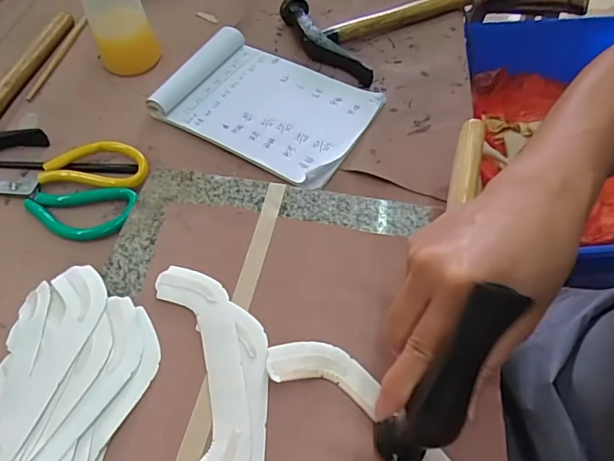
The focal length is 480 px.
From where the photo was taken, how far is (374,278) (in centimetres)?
35.8

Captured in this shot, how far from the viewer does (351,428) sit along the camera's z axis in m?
0.30

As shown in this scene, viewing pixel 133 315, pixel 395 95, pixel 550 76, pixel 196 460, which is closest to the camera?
pixel 196 460

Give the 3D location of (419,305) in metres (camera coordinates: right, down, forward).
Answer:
(0.056, 0.037, 0.240)

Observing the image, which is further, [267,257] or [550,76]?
[550,76]

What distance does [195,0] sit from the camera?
1.985 feet

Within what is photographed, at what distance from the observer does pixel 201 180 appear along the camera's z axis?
414mm

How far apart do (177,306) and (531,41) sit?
0.92 m

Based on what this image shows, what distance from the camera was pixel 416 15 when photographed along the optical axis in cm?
56.9

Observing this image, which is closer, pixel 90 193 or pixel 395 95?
pixel 90 193

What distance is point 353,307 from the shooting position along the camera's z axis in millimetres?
346

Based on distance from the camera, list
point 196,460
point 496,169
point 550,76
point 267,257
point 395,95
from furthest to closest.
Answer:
point 550,76, point 496,169, point 395,95, point 267,257, point 196,460

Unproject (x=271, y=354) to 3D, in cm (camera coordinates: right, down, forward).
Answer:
(-2.3, 8.1, 31.2)

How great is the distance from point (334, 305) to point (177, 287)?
0.12m

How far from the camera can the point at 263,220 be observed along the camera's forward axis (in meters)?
0.39

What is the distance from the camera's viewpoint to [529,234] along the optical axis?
237 mm

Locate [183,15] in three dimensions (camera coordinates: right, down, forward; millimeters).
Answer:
(-155, -269, 588)

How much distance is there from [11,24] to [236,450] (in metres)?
0.59

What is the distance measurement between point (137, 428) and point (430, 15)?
537 mm

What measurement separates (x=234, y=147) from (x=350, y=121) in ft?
0.39

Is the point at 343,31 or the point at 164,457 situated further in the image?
the point at 343,31

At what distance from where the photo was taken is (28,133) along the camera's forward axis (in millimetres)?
455

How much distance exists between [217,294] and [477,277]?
193 mm
